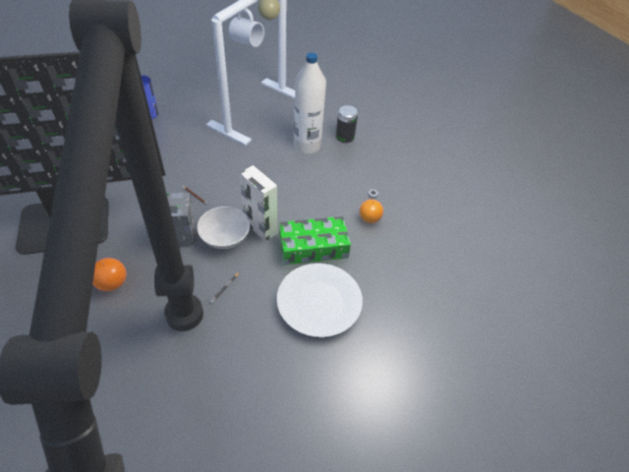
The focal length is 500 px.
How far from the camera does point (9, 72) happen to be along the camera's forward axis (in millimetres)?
984

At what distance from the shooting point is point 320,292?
4.049 ft

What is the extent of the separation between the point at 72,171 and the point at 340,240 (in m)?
0.80

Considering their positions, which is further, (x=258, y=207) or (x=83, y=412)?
(x=258, y=207)

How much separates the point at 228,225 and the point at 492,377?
76.3cm

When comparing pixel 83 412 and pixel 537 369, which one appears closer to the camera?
pixel 83 412

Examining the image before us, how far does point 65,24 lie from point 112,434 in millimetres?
1660

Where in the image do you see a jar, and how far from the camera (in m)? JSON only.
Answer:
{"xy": [346, 124], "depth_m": 1.537}

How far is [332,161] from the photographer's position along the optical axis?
154.4 centimetres

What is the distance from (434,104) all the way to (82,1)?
135.1 cm

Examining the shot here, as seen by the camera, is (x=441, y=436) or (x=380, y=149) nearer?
(x=441, y=436)

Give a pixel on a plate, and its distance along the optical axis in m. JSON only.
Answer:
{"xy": [319, 300], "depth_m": 1.219}

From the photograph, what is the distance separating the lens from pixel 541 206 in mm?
1470

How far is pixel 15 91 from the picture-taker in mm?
1018

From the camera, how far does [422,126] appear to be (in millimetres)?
1679

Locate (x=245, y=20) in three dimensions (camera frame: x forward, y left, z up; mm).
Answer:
(1413, 196, 612)

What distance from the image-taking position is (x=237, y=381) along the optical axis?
108.5 centimetres

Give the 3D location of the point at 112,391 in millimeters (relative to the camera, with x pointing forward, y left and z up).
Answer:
(1057, 426, -329)

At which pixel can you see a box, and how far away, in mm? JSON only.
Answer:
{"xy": [259, 202], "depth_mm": 1228}

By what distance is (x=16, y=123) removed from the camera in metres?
1.07
